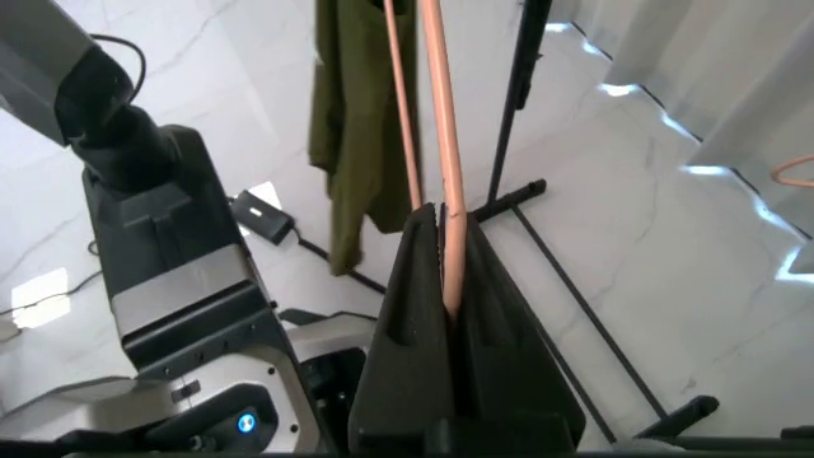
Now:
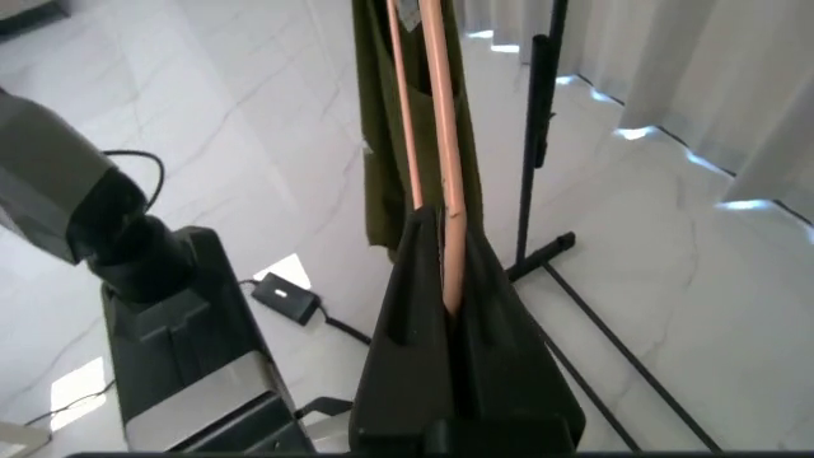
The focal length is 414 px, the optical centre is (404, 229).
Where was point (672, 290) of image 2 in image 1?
[626, 242]
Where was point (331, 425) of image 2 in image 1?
[298, 333]
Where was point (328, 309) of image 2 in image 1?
[301, 232]
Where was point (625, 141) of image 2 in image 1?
[607, 97]
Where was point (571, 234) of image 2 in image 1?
[543, 182]
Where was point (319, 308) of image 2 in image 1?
[293, 230]
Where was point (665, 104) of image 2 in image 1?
[651, 64]
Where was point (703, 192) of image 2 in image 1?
[671, 154]
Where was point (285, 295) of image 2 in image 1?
[260, 214]
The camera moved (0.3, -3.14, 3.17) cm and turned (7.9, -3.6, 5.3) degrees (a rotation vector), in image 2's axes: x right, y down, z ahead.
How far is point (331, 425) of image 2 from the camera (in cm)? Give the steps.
Match in image 1: (298, 333)
Lens distortion: small
Without the rotation = (298, 333) rotated by (-7.9, 3.6, -5.3) degrees = (334, 403)
Parallax in y = 403 - 425 = -22 px
Pixels from centre = 403 - 229 = 174 px
Depth = (focal length * move down - pixels from centre * move ahead) / parallax = (414 * (-3.14) - 174 * 3.17) / (-22) = (-1299.96 - 551.58) / (-22) = -1851.54 / (-22) = 84.2 cm
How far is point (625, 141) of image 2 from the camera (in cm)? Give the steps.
Match in image 1: (607, 97)
Lens distortion: small
Without the rotation = (607, 97) rotated by (-7.9, 3.6, -5.3) degrees = (621, 135)
Parallax in y = 135 - 141 = -6 px, too small to triangulate
Estimated depth ≈ 143.6 cm
